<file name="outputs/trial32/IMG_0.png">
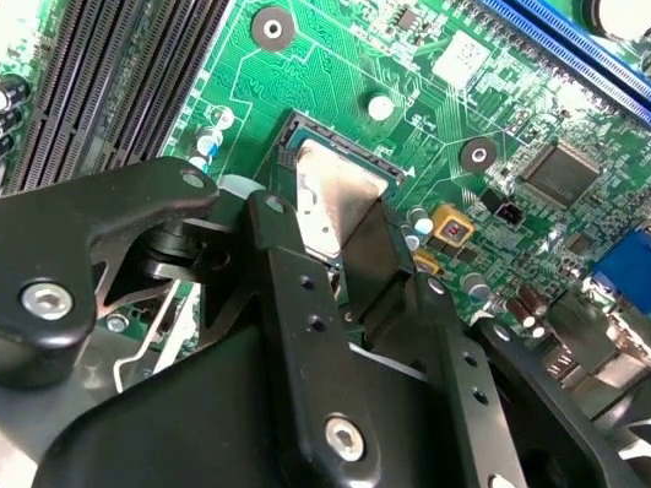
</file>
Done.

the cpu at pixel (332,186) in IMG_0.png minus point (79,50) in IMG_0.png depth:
2.7 cm
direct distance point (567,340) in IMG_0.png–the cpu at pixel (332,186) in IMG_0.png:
10.4 cm
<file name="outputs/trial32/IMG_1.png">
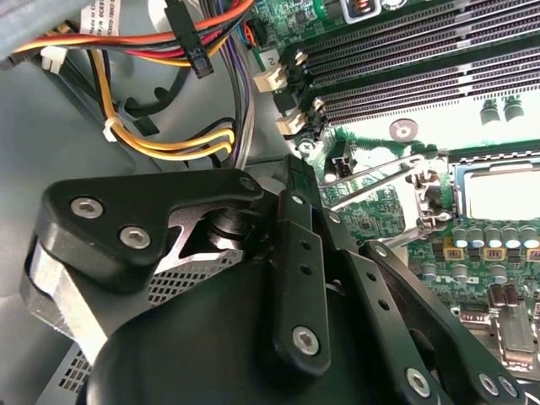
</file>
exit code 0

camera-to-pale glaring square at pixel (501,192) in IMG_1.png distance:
14.0 cm
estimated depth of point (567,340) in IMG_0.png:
18.0 cm
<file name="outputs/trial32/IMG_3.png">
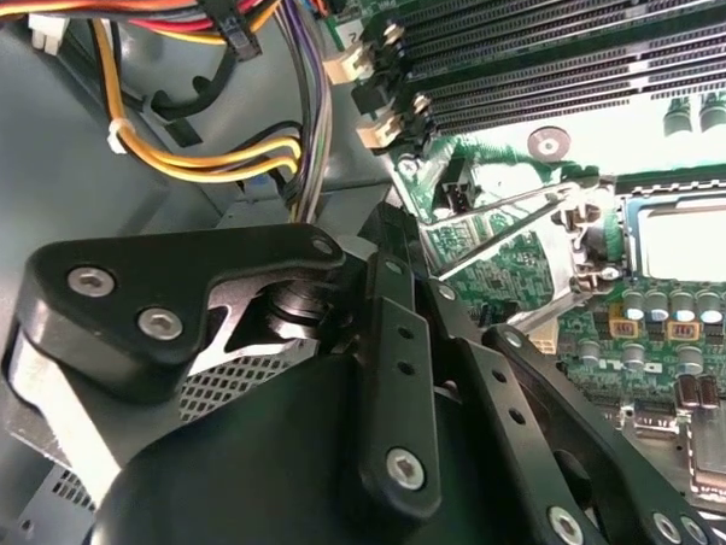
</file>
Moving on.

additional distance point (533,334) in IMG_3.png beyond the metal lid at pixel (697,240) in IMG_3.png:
6.1 cm
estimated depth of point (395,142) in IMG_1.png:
14.6 cm
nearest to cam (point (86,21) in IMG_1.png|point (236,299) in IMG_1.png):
Point (236,299) in IMG_1.png
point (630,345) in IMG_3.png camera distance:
19.3 cm
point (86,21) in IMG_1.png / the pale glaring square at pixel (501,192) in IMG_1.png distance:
16.7 cm
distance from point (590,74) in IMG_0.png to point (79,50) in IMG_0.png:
13.9 cm
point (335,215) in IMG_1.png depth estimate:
13.2 cm
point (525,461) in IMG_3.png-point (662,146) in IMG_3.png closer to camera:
Point (525,461) in IMG_3.png
